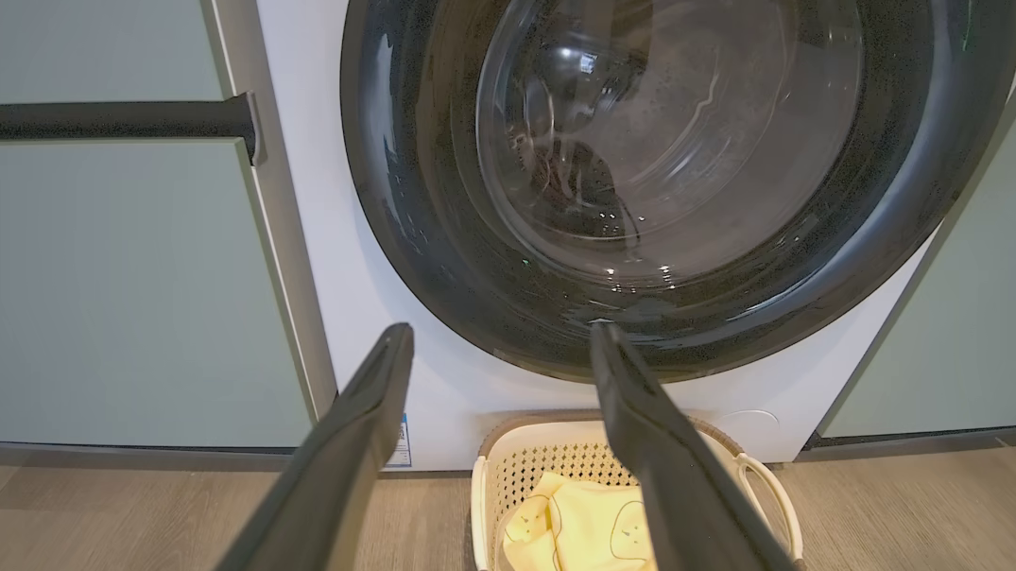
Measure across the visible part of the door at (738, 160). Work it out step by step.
Real size ≈ 47.4 cm
Edge pixels: (348, 160), (978, 160)
Size in the image = 978 − 348 = 630 px
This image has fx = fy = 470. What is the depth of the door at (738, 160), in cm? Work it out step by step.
Distance from the camera = focal length × real size / size in the image = 470 × 47.4 / 630 = 35.4 cm
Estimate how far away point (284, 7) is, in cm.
30.5
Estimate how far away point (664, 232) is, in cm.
43.2
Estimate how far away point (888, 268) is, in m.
0.38
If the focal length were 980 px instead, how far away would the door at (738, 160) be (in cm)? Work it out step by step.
Distance from the camera = focal length × real size / size in the image = 980 × 47.4 / 630 = 73.7 cm
